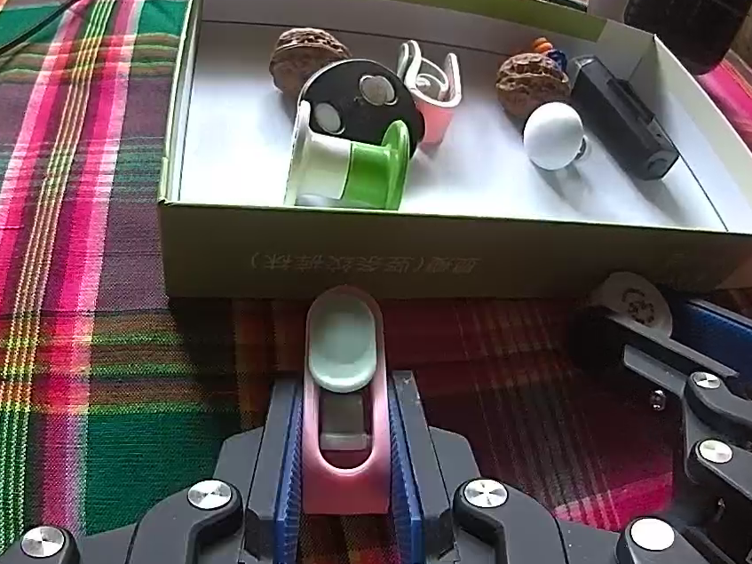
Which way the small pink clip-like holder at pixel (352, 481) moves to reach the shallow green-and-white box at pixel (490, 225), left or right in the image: right.
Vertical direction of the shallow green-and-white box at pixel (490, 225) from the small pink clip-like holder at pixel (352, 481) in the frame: up
